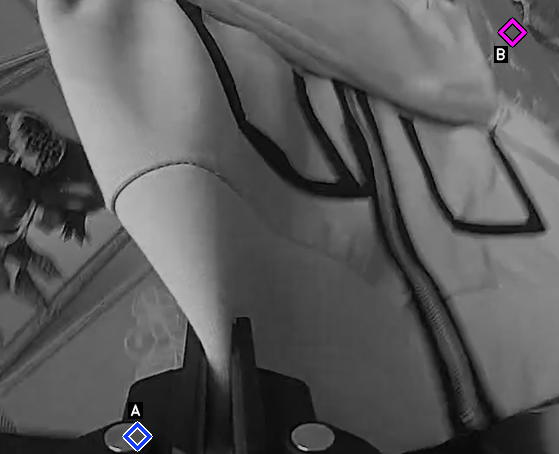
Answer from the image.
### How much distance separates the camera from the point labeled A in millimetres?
About 80 millimetres

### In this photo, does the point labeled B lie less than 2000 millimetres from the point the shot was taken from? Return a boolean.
True

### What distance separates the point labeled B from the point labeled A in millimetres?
About 913 millimetres

